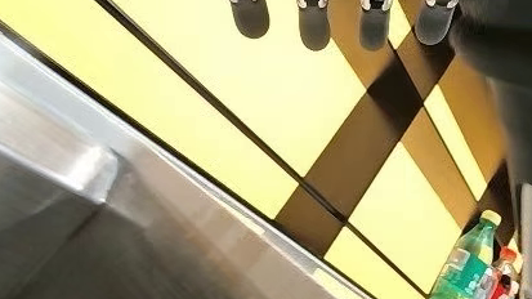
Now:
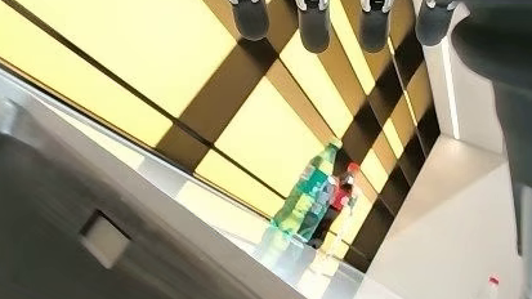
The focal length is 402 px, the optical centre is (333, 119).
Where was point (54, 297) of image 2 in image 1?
out of view
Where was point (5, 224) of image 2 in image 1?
out of view
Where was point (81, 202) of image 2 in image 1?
out of view
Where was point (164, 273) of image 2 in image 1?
out of view
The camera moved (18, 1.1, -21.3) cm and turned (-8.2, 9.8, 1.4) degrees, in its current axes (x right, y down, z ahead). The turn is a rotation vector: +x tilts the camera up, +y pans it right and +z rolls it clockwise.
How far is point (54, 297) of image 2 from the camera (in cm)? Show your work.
Match in image 1: out of view, so can't triangulate
Depth by eye ≈ 30.5 cm
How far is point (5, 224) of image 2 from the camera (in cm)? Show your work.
Match in image 1: out of view, so can't triangulate
Depth by eye ≈ 36.5 cm
